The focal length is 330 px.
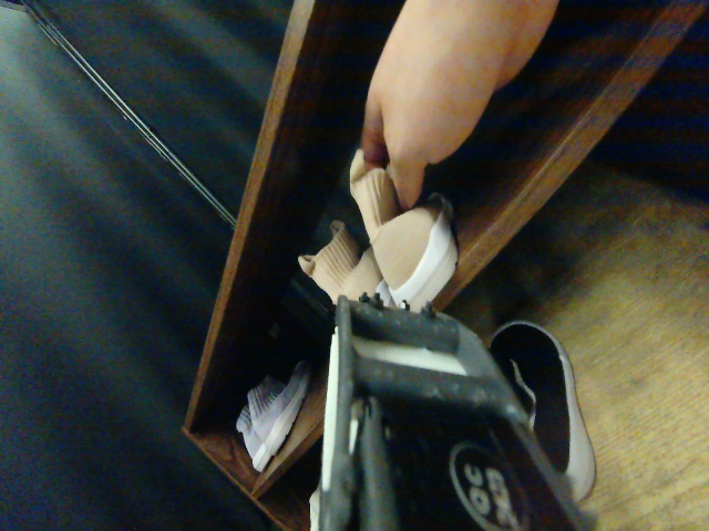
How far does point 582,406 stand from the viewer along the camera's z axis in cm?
19.1
